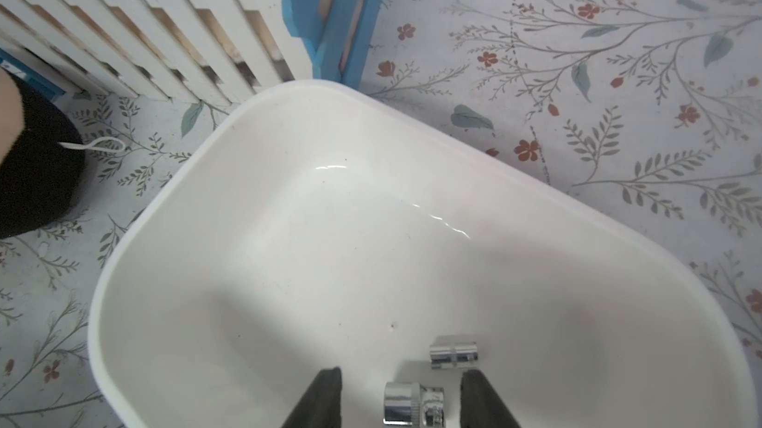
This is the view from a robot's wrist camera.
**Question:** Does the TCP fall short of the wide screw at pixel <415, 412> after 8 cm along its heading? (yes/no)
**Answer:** no

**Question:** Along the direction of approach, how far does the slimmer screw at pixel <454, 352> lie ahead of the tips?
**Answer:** approximately 58 mm

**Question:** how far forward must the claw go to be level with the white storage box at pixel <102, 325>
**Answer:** approximately 40 mm

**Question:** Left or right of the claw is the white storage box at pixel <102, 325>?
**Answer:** left

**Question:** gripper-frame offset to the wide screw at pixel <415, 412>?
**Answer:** 8 mm to the right / 67 mm down / 36 mm forward

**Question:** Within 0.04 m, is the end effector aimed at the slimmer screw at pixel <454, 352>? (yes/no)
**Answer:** no

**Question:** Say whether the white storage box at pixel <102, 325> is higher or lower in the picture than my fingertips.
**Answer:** higher

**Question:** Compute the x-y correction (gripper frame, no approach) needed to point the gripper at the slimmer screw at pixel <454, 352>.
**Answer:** 30 mm to the right / 52 mm down

